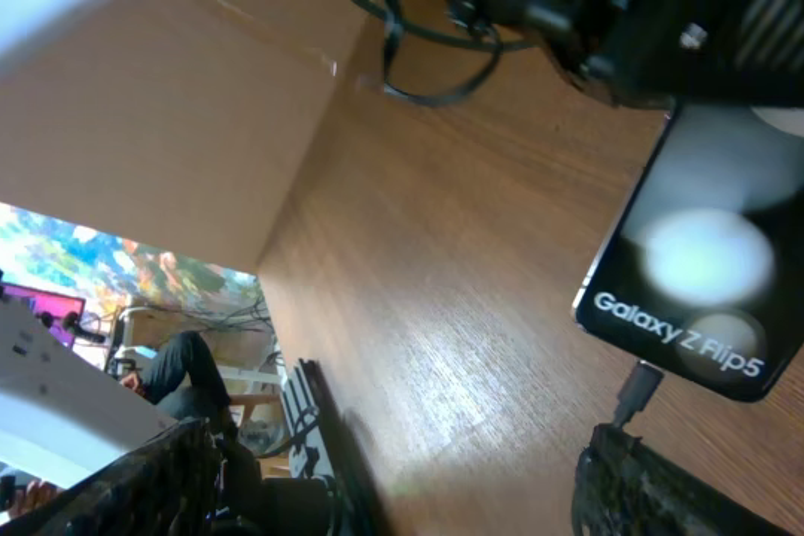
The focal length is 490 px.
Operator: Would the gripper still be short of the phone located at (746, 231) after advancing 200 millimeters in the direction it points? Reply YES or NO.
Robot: NO.
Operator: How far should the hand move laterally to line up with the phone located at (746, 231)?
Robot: Right 115 millimeters.
